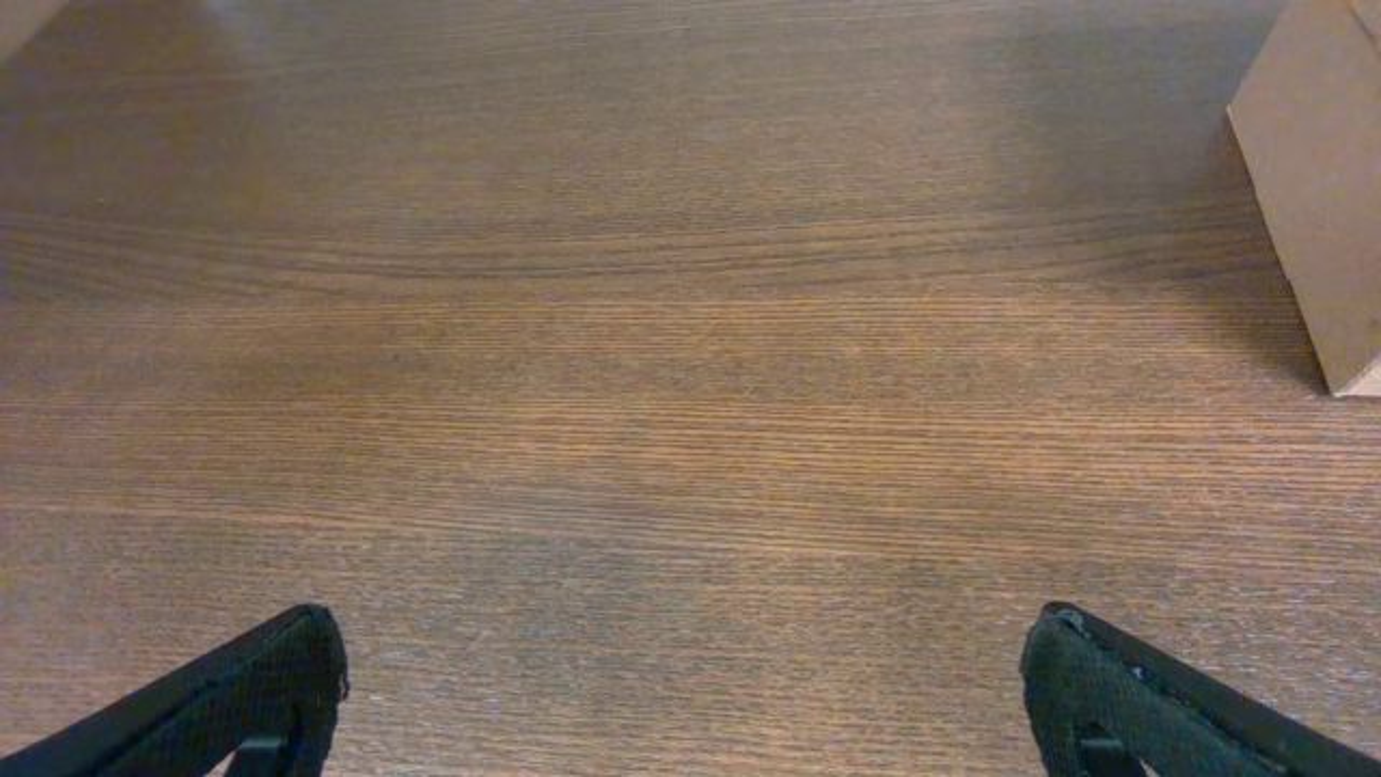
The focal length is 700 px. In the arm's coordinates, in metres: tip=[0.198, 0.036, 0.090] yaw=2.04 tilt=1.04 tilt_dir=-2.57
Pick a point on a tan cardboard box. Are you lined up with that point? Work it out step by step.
Tan cardboard box: pixel (1306, 106)
Going straight down, the gripper lands at: (750, 736)
Error right in the picture ≈ 0.185 m
Error up in the picture ≈ 0.172 m
Picture right, in the arm's axes = (cos(yaw), sin(yaw)) = (cos(2.04), sin(2.04)) = (-0.452, 0.892)
Picture up, in the arm's axes = (-sin(yaw), cos(yaw)) = (-0.892, -0.452)
Move = error right × picture right + error up × picture up = 0.185 × (-0.452, 0.892) + 0.172 × (-0.892, -0.452) = (-0.237, 0.087) m
Goal = tip + move = (0.198, 0.036) + (-0.237, 0.087) = (-0.039, 0.123) m
Length of the move = √((-0.237)² + 0.087²) = 0.252 m
Lined up (within 0.02 m)? 0.252 ≥ 0.02, so no
